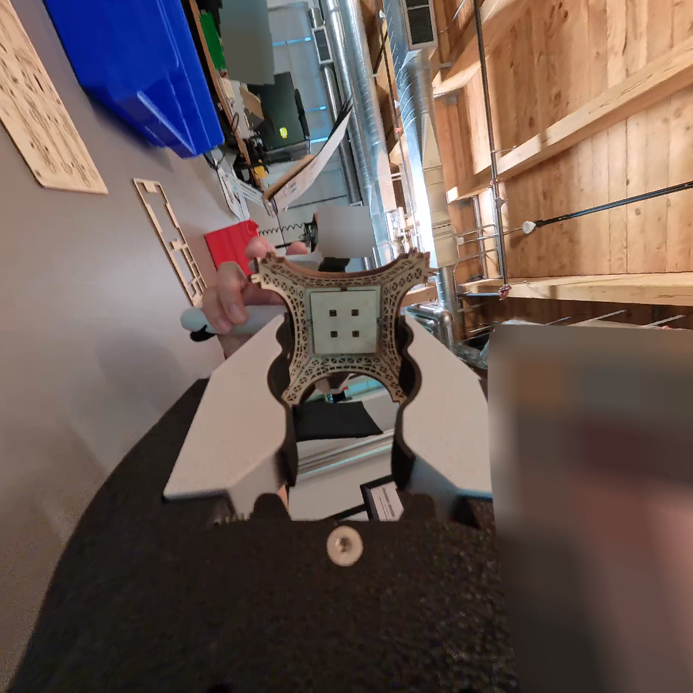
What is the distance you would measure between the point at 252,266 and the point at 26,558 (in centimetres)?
18.6

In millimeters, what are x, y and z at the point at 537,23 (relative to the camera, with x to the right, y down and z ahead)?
(1662, -2802, 2523)

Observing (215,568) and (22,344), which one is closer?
(215,568)

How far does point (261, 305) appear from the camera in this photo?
24.7 centimetres

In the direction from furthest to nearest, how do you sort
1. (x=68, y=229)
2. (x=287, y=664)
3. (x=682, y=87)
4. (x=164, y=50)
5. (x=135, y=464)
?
(x=682, y=87) → (x=164, y=50) → (x=68, y=229) → (x=135, y=464) → (x=287, y=664)

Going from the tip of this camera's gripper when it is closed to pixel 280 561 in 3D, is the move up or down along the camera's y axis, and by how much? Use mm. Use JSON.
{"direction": "down", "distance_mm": 50}

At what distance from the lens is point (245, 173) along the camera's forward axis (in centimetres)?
417.8

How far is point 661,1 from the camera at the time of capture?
1788 millimetres

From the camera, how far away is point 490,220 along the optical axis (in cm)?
373.1

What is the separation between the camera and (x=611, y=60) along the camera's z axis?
209.2 cm

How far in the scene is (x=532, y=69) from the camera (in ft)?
8.785

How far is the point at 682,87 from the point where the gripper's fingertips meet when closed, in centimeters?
306.0

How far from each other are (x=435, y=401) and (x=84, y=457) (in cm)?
22.4

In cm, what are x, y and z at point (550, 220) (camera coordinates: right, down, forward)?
(199.4, -122.7, 283.6)

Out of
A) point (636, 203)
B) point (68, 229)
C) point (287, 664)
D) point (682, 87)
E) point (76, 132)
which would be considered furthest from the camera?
point (636, 203)

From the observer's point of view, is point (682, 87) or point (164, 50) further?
point (682, 87)

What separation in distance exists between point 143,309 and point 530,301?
4034 mm

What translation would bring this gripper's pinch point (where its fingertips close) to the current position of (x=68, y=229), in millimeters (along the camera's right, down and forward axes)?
(-216, -77, 73)

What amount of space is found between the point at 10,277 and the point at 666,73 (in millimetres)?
2793

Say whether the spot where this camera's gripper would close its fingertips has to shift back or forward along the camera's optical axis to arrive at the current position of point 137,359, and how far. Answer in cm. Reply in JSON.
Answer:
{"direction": "forward", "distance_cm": 11.4}

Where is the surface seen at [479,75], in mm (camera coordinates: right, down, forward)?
(1495, -3042, 3269)

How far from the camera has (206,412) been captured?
0.081 meters

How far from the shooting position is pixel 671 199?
1990mm

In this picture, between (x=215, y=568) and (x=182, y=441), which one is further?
(x=182, y=441)

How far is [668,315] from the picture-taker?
2.129 metres

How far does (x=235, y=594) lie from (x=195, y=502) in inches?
0.89

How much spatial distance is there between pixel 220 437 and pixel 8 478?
15.4 cm
